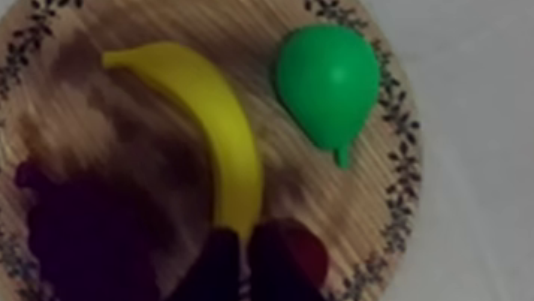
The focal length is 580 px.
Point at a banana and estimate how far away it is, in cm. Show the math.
Location: (169, 65)
Opposite edges: (145, 45), (260, 207)
Apparent span = √((260 − 145)² + (207 − 45)²) = 199 px
Physical span ≈ 12.1 cm
Distance = focal length × physical span ÷ apparent span = 580 × 12.1 ÷ 199 = 35.3 cm
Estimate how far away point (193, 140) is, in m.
0.368
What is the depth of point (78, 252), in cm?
30.0
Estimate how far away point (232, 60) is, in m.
0.379
